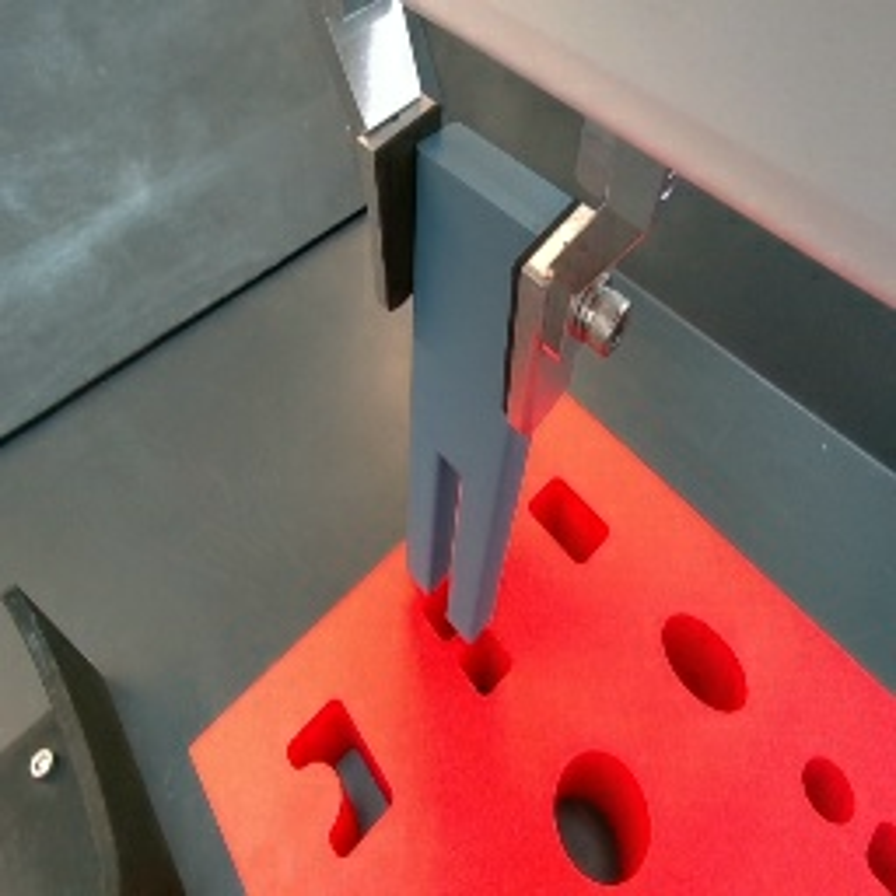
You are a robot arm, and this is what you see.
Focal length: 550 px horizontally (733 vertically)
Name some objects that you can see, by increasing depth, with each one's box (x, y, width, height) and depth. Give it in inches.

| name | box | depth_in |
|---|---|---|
| red board with holes | [192, 402, 704, 494] | 8.7 |
| black plastic bracket | [0, 588, 182, 308] | 9.8 |

